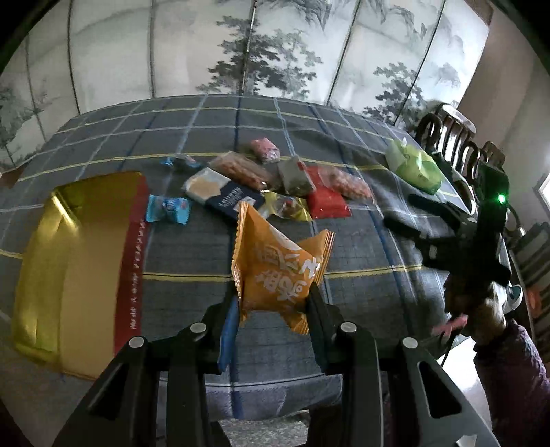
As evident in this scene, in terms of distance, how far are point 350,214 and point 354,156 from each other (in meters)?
0.178

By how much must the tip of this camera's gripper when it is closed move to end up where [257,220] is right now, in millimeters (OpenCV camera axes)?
(-8, -42, -21)

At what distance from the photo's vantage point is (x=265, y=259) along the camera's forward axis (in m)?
0.106

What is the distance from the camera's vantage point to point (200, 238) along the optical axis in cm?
24.2

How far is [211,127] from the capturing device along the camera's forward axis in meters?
0.396

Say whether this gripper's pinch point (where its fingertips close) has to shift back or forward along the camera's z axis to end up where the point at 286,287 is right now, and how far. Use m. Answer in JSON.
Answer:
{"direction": "back", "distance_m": 0.029}

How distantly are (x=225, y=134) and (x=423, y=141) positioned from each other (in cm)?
147.5

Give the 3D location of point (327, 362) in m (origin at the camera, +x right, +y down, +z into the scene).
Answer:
(0.019, 0.045, 0.062)

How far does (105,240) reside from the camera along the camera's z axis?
0.160 metres

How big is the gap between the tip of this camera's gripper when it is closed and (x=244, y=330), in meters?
0.088

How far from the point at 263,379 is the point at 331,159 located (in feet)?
1.248

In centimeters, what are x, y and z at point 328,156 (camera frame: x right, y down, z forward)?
(10.9, -15.6, 39.3)

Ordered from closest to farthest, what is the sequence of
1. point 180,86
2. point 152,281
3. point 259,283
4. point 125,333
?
point 259,283
point 125,333
point 152,281
point 180,86

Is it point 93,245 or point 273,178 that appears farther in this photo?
point 273,178

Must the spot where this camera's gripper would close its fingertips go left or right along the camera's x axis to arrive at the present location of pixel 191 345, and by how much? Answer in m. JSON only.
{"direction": "left", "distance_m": 0.029}

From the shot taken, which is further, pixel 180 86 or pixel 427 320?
pixel 180 86

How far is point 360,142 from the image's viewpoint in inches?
18.55

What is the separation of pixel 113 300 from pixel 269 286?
138mm

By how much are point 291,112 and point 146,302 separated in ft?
1.781

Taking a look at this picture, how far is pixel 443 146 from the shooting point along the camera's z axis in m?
1.085

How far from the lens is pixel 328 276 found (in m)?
0.240

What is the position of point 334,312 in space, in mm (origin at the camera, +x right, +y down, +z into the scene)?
(27, 35, 86)

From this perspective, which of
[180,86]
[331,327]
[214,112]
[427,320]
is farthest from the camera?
[180,86]

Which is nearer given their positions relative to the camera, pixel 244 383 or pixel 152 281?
pixel 244 383

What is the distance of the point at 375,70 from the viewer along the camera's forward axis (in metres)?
0.830

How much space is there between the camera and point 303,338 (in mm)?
193

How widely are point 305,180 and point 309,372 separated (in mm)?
235
